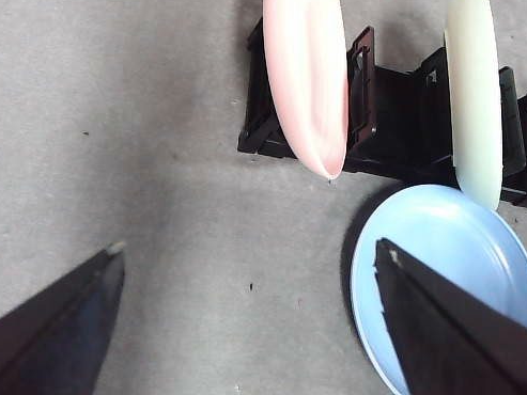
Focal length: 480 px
> Compute the distance along the gripper's forward axis from the finger tips to the rack near 392,119. Report lengths in cm. Tell me briefly.
Still 35.8 cm.
> What horizontal-and-vertical displacement aligns the gripper with the blue plate near 456,256 in cm? Tell me briefly.
Jog 18.9 cm right and 18.8 cm down.
> What lateral offset separates the rack near 392,119 from the gripper's fingertips in cm? Tell me briefly.
14.1 cm right or so.
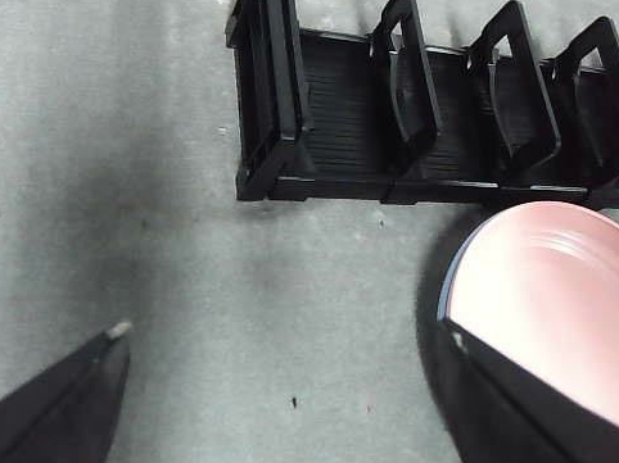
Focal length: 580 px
> Compute the distance along the gripper's forward axis from the finger tips to the pink plate near 582,314. Report lengths in cm. Tell me briefly.
Still 21.8 cm.
> What lateral offset separates the pink plate near 582,314 from the gripper's fingertips in cm? Tell me briefly.
18.9 cm right or so.
